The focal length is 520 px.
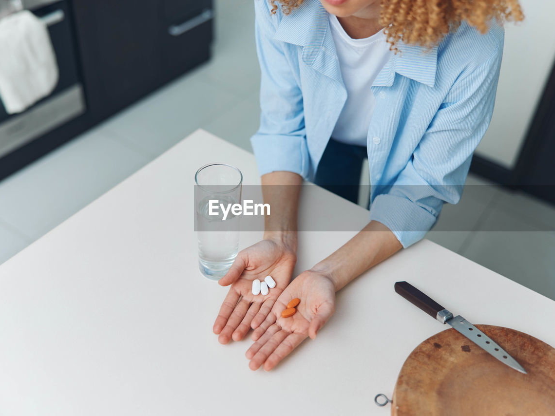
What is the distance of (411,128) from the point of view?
1.03 metres

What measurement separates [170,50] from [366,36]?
68.2 inches

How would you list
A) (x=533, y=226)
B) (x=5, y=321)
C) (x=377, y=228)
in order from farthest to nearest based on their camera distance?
(x=533, y=226) > (x=377, y=228) > (x=5, y=321)

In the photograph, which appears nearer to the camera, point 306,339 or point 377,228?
point 306,339

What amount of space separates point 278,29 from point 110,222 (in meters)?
0.50

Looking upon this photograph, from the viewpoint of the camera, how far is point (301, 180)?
111 cm

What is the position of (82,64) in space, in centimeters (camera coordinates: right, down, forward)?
(-81, -60, 218)

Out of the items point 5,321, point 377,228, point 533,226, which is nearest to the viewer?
point 5,321

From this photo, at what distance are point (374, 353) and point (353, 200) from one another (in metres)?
0.73

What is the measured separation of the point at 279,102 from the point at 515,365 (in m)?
0.71

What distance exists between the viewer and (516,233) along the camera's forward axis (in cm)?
204

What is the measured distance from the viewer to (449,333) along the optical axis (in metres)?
0.78

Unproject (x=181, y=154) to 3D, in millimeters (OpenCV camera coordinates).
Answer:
(-207, -116, 1131)

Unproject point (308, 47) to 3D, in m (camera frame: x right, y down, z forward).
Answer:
(0.06, -0.31, 1.02)

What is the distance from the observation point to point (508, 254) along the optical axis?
6.42 ft

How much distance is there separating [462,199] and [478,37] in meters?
1.35

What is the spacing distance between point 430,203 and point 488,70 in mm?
278

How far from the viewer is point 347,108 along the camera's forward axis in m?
1.17

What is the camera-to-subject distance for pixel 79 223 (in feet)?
3.18

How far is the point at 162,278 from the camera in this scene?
2.93 ft

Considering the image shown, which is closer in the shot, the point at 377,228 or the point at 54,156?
the point at 377,228

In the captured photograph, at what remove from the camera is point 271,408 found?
729 mm
